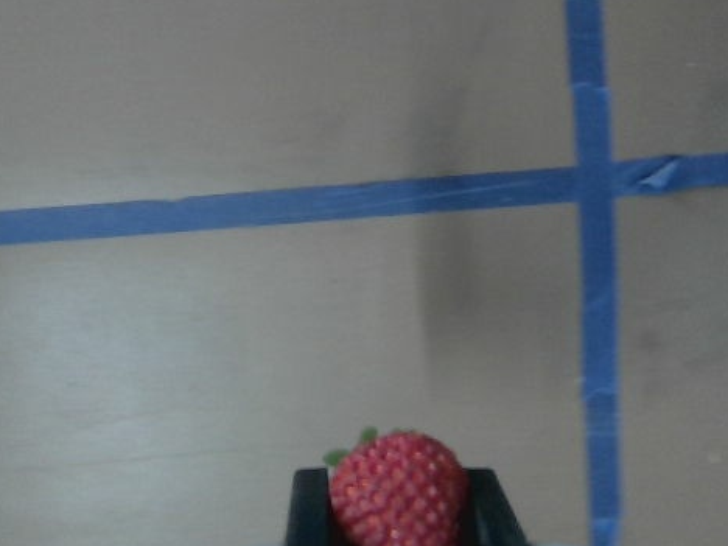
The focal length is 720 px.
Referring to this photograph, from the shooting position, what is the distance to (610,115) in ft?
0.65

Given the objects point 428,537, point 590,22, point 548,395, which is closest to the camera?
point 428,537

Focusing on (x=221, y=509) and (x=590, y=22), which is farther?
(x=221, y=509)

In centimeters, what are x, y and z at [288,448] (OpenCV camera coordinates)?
(-2.3, 5.2, 21.6)

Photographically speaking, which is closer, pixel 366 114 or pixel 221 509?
pixel 366 114

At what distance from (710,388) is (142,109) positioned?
179 millimetres

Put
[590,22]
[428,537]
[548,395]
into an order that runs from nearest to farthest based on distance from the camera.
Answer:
[428,537]
[590,22]
[548,395]

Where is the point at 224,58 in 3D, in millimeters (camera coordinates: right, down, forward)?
(-38, -59, 195)

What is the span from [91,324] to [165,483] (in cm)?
5.3

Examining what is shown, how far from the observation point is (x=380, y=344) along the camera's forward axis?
21.0 centimetres

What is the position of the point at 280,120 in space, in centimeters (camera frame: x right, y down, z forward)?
(-2.3, -4.2, 19.8)

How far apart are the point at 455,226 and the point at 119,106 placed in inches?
3.91

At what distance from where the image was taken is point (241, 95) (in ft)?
0.65

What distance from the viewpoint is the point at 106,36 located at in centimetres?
19.4

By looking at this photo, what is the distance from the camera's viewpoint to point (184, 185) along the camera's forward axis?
0.661 feet

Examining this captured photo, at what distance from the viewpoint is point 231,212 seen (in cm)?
20.3

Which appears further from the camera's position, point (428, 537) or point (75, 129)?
point (75, 129)

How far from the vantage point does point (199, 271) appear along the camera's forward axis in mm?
206

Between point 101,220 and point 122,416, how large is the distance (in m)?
0.06

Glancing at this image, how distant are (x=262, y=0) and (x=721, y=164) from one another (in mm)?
132

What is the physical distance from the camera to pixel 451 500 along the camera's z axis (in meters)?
0.14

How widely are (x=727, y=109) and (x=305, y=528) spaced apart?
0.509 feet

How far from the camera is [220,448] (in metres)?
0.22
